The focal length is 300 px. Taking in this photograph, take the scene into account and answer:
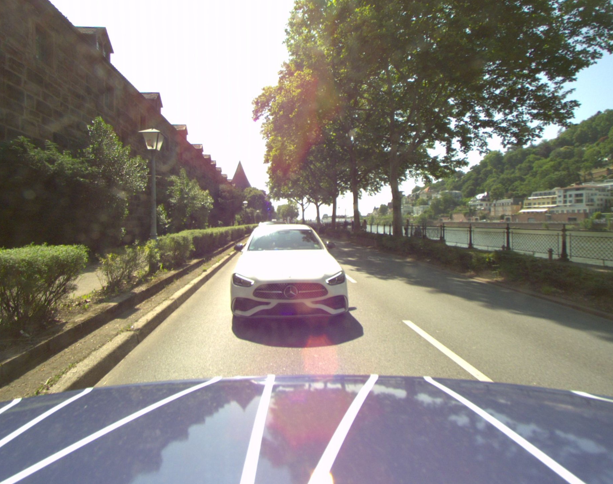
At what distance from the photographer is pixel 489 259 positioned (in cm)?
907

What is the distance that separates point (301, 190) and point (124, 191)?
47.8m

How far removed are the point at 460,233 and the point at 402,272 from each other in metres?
8.73

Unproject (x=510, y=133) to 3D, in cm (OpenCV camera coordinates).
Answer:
(1210, -663, 1955)

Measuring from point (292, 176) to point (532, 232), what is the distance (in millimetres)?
44052

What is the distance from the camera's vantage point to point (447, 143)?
2293 centimetres

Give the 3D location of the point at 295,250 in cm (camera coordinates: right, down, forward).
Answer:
(-28, 16, 658)

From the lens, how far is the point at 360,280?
28.5ft

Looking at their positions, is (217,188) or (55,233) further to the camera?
(217,188)

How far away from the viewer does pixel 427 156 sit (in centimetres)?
2894

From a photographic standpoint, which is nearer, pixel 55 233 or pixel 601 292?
pixel 601 292

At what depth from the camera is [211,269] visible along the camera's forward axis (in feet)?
30.5

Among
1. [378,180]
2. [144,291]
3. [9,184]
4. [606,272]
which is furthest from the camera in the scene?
[378,180]

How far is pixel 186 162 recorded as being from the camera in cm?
2662

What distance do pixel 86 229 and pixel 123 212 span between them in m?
2.53

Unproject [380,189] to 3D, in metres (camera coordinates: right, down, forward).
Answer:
(10.72, -8.01, 46.86)

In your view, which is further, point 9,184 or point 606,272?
point 606,272

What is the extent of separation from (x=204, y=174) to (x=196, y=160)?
4.30 metres

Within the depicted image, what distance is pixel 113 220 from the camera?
35.3 ft

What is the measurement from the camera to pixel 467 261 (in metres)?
10.0

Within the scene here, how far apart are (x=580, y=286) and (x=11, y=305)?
921 centimetres

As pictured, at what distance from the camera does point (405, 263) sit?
42.1 ft

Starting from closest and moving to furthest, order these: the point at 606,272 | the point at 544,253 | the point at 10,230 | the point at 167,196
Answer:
the point at 10,230 < the point at 606,272 < the point at 544,253 < the point at 167,196
